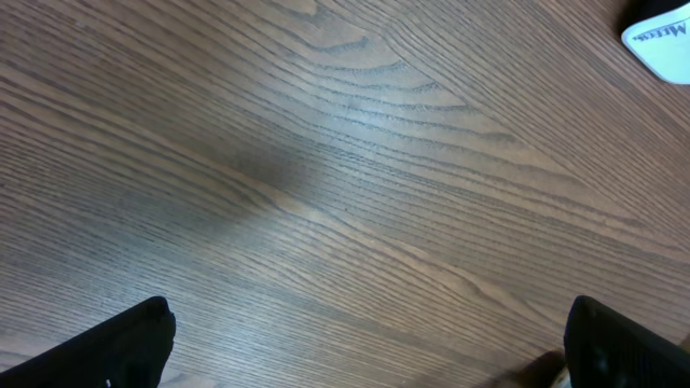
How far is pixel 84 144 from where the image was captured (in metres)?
0.21

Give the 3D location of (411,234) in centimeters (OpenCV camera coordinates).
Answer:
(5.2, 3.2, 28.6)

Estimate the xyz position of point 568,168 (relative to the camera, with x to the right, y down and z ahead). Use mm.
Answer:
(198, -24, 311)

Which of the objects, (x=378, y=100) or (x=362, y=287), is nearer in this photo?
(x=378, y=100)

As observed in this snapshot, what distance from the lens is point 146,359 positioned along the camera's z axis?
83mm

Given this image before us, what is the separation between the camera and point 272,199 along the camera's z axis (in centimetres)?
25.1

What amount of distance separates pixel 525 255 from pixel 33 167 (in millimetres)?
380

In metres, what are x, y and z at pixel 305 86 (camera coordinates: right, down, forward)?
(-0.028, -0.074, 0.238)

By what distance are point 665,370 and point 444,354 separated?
0.955 ft

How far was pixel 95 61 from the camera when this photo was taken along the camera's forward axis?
0.672 feet

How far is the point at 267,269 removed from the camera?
263mm

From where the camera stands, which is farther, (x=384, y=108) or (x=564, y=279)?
(x=564, y=279)

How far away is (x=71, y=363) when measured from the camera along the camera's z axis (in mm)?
61

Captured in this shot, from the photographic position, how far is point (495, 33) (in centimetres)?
26.3

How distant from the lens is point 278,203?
25.3 cm

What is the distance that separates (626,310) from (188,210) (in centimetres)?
45.2

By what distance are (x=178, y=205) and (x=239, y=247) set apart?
0.167 feet

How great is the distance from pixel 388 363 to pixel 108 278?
235mm

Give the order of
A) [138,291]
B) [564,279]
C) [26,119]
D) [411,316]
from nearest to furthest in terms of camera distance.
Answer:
[26,119]
[138,291]
[411,316]
[564,279]

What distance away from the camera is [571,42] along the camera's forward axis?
0.920 feet

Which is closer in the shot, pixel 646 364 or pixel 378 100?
pixel 646 364

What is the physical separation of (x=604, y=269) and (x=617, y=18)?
0.23 metres

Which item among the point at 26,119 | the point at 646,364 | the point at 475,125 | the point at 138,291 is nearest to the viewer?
the point at 646,364
